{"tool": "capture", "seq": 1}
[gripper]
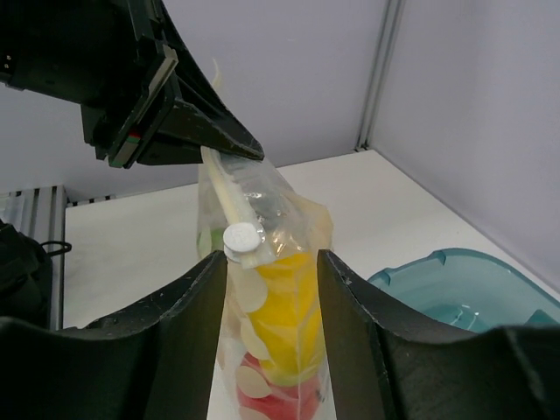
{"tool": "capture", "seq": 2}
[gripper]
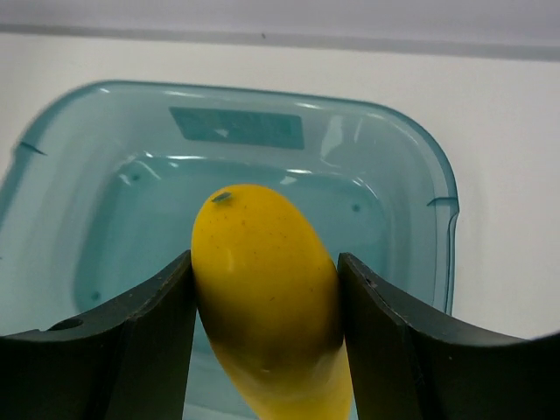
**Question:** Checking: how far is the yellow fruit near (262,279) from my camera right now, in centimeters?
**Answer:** 10.5

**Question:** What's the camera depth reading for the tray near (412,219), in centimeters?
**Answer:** 27.5

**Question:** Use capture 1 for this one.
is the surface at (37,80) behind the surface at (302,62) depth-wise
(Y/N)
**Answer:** N.

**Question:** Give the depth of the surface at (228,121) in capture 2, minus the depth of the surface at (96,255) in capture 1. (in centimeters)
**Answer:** -22.8

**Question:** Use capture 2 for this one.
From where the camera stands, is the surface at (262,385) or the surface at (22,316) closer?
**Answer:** surface at (262,385)

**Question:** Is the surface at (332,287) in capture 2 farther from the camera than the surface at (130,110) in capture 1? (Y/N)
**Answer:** N.

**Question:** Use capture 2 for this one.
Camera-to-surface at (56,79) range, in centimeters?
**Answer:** 43.0

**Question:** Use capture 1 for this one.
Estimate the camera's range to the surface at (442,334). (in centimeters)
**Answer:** 6.7

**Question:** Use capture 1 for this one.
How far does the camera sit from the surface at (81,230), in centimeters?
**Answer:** 58.3

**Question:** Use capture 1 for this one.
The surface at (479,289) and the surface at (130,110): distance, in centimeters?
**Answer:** 50.3

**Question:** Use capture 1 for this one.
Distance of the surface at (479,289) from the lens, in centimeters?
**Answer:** 48.4

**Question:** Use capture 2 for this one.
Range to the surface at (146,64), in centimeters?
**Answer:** 42.3

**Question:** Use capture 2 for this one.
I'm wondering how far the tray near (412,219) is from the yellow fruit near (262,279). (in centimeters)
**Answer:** 20.5

